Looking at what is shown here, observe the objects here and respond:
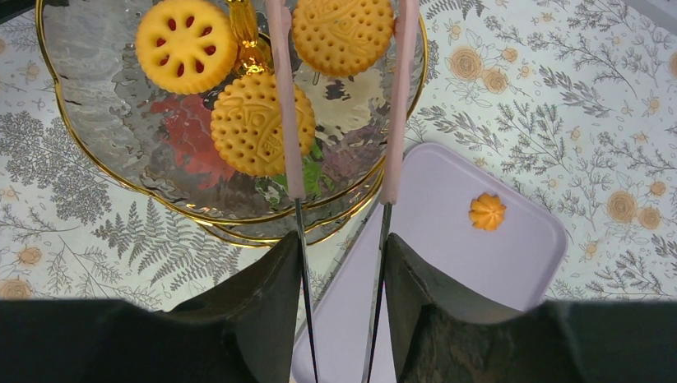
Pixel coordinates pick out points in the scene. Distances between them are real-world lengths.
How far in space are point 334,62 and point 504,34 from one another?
367 millimetres

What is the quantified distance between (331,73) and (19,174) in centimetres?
39.4

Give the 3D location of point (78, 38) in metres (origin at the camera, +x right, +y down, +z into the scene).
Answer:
(-0.112, -0.066, 0.154)

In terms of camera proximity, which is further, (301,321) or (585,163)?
(585,163)

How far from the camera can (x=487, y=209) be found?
0.400 meters

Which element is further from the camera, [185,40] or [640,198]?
[640,198]

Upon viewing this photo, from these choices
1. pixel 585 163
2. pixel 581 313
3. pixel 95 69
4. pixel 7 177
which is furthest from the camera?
pixel 585 163

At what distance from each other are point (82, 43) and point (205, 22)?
0.053 metres

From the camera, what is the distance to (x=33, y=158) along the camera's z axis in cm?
37.2

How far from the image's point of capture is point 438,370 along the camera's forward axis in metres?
0.063

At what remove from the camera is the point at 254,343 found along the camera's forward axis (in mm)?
68

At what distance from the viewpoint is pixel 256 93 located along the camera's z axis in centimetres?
16.1

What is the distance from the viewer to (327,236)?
1.265 ft

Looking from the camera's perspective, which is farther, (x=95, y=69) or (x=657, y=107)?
(x=657, y=107)

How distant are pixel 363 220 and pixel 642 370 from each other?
0.370m

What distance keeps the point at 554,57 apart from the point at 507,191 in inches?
7.11

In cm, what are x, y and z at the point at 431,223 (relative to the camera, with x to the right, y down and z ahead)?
(10.6, 3.7, 40.5)

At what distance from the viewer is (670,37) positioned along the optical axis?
1.459ft

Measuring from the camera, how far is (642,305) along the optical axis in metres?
0.033

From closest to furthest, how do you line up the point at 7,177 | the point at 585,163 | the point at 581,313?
the point at 581,313 → the point at 7,177 → the point at 585,163

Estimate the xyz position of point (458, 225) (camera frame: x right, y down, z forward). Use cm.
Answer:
(13.8, 3.9, 40.7)

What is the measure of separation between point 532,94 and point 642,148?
159 millimetres

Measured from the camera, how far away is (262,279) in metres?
0.090
